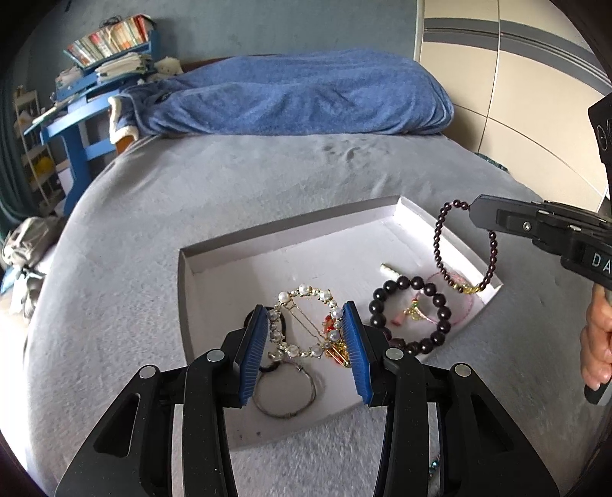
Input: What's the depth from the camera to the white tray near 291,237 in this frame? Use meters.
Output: Measured from the camera, the white tray near 291,237 is 0.269 m away.
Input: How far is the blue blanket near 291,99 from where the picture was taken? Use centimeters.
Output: Along the camera's viewing axis, the blue blanket near 291,99 is 69.7 cm out.
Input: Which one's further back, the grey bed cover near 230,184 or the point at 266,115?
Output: Of the grey bed cover near 230,184 and the point at 266,115, the more remote from the camera is the point at 266,115.
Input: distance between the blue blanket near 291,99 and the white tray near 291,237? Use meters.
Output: Taking depth into account, the blue blanket near 291,99 and the white tray near 291,237 are 0.670 m apart.
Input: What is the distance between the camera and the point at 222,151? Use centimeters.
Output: Measured from the camera, the point at 222,151 is 54.1 cm away.
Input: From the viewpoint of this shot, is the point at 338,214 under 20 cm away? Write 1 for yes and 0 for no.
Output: 0
